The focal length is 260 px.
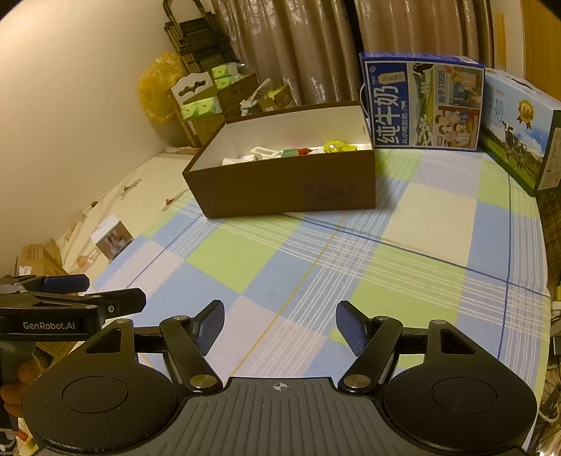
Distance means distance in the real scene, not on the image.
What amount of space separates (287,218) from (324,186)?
9.5 cm

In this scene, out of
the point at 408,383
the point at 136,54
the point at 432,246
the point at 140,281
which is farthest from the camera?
the point at 136,54

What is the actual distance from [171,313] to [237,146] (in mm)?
465

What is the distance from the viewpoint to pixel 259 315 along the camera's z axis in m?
0.350

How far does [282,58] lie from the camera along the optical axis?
151.4 cm

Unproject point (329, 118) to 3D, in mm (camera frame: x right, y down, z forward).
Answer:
(115, -290, 558)

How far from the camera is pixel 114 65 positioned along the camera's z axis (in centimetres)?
116.6

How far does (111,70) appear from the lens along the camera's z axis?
3.844 feet

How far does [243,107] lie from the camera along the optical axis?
4.044 feet

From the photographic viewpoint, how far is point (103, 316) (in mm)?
136

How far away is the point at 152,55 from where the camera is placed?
52.33 inches

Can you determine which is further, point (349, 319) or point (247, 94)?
point (247, 94)

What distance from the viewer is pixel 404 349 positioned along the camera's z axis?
8.2 cm

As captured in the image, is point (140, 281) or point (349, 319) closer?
point (349, 319)

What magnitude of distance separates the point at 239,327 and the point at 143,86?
170.1cm

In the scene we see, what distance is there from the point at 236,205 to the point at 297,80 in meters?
1.615

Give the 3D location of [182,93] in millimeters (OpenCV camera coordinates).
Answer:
(-616, -936, 1376)

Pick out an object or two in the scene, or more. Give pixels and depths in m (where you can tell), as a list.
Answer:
- brown open-topped box (291, 189): 0.441 m
- checked cloth (316, 267): 0.388 m
- yellow packet (337, 146)
